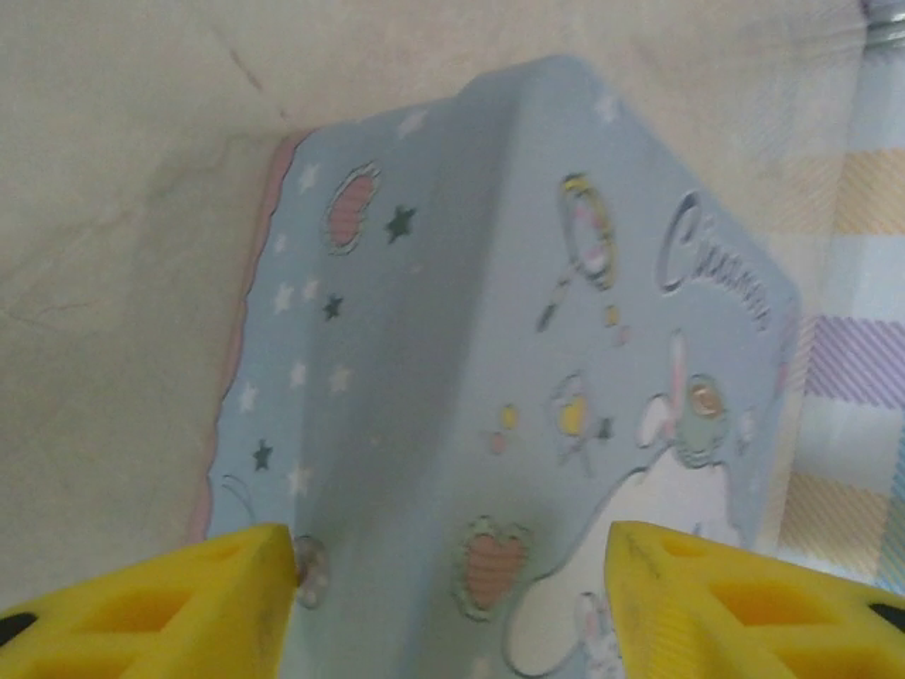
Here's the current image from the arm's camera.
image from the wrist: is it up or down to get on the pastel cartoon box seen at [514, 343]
up
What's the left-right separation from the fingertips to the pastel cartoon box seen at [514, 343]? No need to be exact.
right: 9 millimeters
